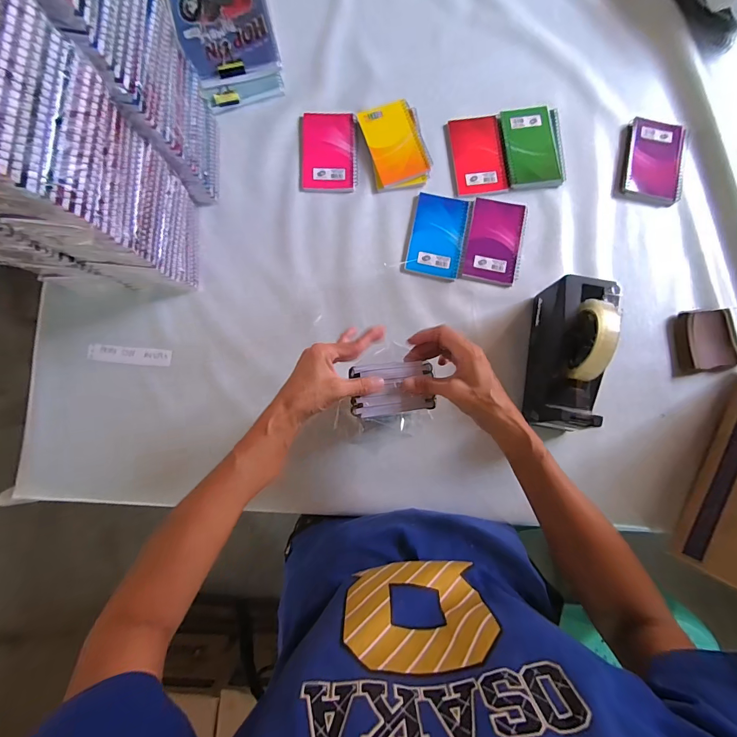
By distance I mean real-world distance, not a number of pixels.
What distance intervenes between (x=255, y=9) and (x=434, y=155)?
37.5 cm

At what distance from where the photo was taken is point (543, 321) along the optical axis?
20.91 inches

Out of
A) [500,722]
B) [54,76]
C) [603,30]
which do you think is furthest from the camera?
[603,30]

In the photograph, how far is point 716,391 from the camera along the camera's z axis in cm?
55.9

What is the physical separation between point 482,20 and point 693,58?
36.3 cm

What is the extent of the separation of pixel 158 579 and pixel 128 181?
1.288 feet

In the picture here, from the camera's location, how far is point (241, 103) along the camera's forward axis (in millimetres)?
595

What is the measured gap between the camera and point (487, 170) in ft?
1.972

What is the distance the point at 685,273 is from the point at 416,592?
64.1 centimetres

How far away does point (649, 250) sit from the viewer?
595mm

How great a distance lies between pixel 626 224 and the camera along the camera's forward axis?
1.954 feet

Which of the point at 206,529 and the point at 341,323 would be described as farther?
the point at 341,323

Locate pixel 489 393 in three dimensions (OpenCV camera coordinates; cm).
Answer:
(12.5, 2.5, 37.7)

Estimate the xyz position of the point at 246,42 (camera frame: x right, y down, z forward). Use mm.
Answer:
(-198, -528, 598)

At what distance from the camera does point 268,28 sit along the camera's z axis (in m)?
0.598

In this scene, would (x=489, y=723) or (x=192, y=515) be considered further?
(x=192, y=515)

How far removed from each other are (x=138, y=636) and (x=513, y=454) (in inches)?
14.47

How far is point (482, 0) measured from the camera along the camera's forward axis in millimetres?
652

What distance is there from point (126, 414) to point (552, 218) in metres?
0.730

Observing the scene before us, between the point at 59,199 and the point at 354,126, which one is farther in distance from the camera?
the point at 354,126

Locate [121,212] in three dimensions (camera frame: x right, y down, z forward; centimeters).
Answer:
(-25.5, -16.1, 38.0)

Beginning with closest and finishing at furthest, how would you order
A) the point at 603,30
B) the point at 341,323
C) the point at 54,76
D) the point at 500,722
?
1. the point at 500,722
2. the point at 54,76
3. the point at 341,323
4. the point at 603,30

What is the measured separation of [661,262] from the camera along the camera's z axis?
59.1cm
